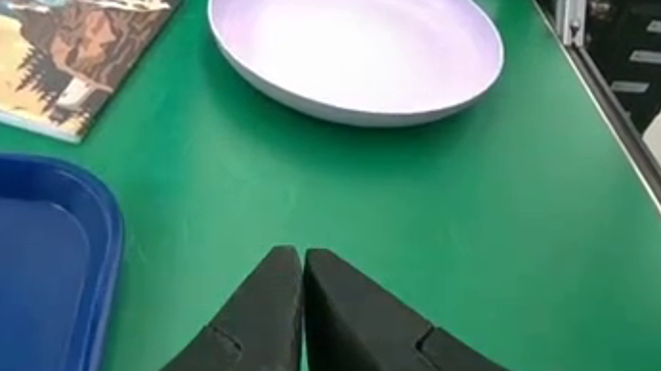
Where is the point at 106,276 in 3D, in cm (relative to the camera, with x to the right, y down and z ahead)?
(-13.4, 5.4, 35.4)

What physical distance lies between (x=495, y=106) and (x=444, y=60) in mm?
69

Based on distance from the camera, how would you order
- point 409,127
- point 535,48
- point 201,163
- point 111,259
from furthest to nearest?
point 535,48
point 409,127
point 201,163
point 111,259

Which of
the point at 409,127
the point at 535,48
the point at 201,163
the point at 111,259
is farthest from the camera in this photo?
the point at 535,48

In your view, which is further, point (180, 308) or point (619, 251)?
point (619, 251)

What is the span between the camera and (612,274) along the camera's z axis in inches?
19.10

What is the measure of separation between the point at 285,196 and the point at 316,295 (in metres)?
0.381

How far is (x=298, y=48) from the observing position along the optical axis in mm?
609

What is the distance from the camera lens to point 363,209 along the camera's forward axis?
477 mm

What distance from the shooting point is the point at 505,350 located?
0.415m

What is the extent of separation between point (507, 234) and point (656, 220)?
0.138 meters

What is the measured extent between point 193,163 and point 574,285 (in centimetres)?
29.1

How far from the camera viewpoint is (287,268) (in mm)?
95

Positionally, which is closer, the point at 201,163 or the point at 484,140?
the point at 201,163

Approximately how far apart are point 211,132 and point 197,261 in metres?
0.132

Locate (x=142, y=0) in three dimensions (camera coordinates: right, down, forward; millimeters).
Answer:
(-192, -188, 604)

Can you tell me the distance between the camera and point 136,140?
18.66 inches

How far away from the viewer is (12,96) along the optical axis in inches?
18.17

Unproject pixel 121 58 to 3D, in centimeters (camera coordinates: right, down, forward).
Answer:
(-18.7, -11.3, 52.9)

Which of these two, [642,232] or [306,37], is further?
[306,37]

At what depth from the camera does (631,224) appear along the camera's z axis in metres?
0.529

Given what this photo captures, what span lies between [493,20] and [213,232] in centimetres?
48.5

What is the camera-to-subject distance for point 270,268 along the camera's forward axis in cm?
9.5
